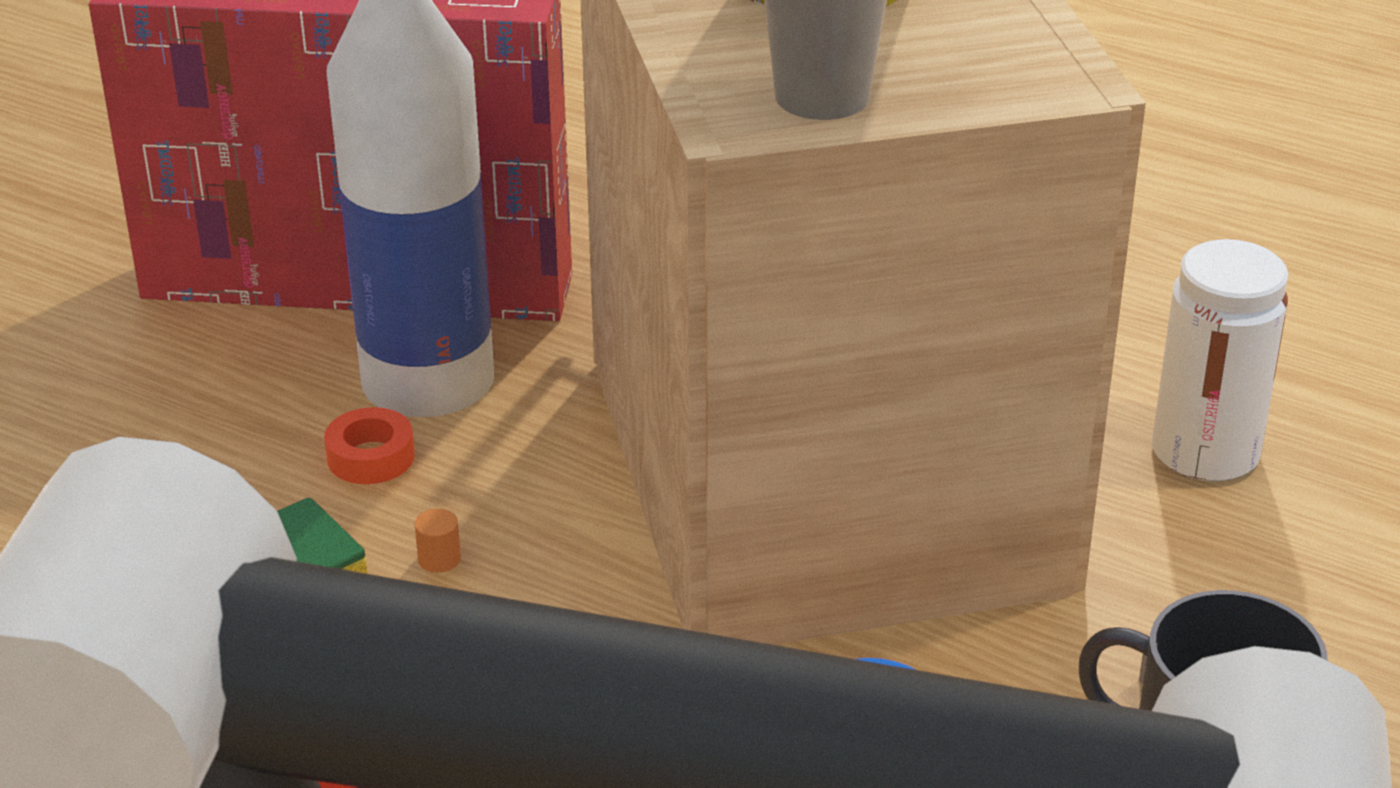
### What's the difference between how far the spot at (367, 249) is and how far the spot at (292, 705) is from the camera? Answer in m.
About 0.79m

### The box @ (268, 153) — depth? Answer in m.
About 1.54m

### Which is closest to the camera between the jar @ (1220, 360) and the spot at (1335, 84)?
The jar @ (1220, 360)

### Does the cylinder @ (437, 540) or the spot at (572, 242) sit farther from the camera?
The spot at (572, 242)

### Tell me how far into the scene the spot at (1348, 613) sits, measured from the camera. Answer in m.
About 1.36m

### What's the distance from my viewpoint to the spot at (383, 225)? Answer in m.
About 1.43m

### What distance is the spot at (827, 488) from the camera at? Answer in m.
About 1.28m

